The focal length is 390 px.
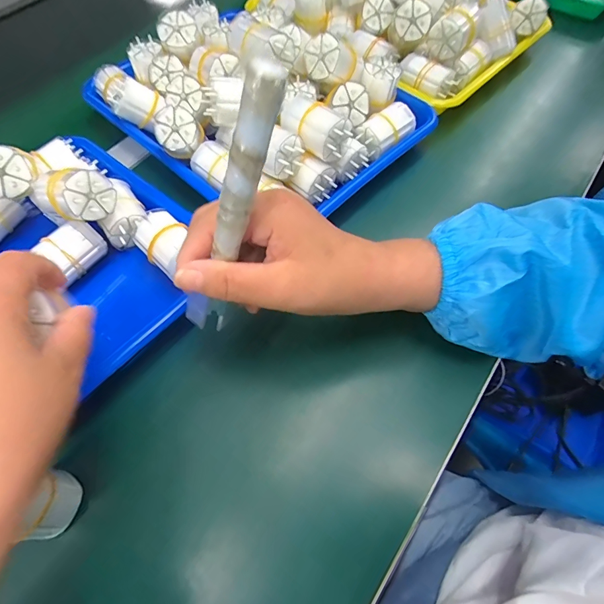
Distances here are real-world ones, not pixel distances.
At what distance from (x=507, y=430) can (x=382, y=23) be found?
1.780 ft

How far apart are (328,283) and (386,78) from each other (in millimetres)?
272

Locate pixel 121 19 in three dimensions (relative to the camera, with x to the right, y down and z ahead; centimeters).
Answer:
(-62.1, -97.0, 132.6)

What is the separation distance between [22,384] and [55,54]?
162.1 centimetres

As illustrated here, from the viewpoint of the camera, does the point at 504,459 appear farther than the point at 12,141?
No

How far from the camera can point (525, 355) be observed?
0.293m

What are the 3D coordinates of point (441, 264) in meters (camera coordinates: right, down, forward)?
(0.091, -0.024, 0.252)

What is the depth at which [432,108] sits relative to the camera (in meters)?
0.407

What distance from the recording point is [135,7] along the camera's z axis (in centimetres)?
133.4

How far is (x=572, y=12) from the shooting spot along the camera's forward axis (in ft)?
1.796

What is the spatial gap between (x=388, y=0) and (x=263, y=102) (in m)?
0.416

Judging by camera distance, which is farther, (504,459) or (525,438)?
(504,459)

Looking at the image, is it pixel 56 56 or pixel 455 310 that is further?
pixel 56 56

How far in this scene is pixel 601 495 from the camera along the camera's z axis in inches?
9.73

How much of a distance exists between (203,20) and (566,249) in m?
0.445

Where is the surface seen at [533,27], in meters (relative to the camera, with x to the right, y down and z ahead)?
(0.281, -0.333, 0.468)

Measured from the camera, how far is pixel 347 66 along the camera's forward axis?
37.3cm

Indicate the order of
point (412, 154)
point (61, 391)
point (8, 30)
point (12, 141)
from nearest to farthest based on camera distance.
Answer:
point (61, 391), point (412, 154), point (8, 30), point (12, 141)

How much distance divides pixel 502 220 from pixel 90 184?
0.992 ft

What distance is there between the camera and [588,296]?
254mm

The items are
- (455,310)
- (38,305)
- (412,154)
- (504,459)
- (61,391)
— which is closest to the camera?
(61,391)

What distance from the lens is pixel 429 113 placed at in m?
0.403

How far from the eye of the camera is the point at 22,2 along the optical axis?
1.204 meters
